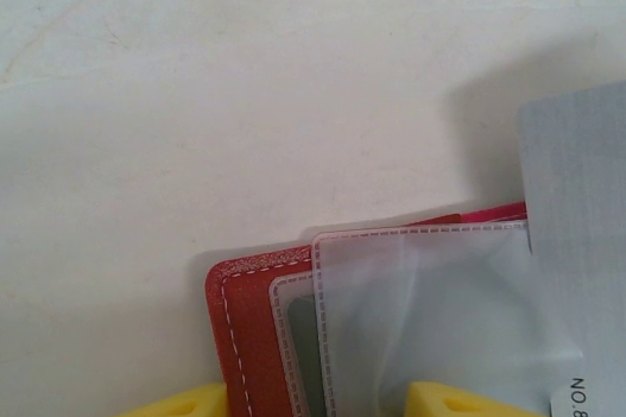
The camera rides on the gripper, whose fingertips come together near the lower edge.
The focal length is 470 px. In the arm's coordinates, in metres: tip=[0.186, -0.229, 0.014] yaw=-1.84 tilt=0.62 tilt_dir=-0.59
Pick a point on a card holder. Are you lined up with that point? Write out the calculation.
Card holder: pixel (255, 377)
Spot straight below the gripper: (320, 406)
Gap right in the picture: about -0.013 m
Gap up in the picture: about 0.007 m
Picture right, in the arm's axes = (cos(yaw), sin(yaw)) = (cos(-1.84), sin(-1.84)) = (-0.266, -0.964)
Picture up, in the arm's axes = (-sin(yaw), cos(yaw)) = (0.964, -0.266)
Move = gap right * picture right + gap up * picture up = -0.013 * (-0.266, -0.964) + 0.007 * (0.964, -0.266) = (0.010, 0.011) m
New position = tip + move = (0.186, -0.229) + (0.010, 0.011) = (0.196, -0.218) m
Length of the move = sqrt(0.010^2 + 0.011^2) = 0.015 m
Lined up (within 0.02 m)? 0.015 < 0.02, so yes
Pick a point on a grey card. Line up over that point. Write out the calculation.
Grey card: pixel (609, 246)
Spot straight below the gripper: (320, 406)
Gap right in the picture: about 0.053 m
Gap up in the picture: about 0.030 m
Picture right, in the arm's axes = (cos(yaw), sin(yaw)) = (cos(-1.84), sin(-1.84)) = (-0.266, -0.964)
Picture up, in the arm's axes = (-sin(yaw), cos(yaw)) = (0.964, -0.266)
Move = gap right * picture right + gap up * picture up = 0.053 * (-0.266, -0.964) + 0.030 * (0.964, -0.266) = (0.015, -0.059) m
New position = tip + move = (0.186, -0.229) + (0.015, -0.059) = (0.201, -0.288) m
Length of the move = sqrt(0.015^2 + (-0.059)^2) = 0.061 m
Lined up before the move (within 0.02 m)? 0.061 >= 0.02, so no
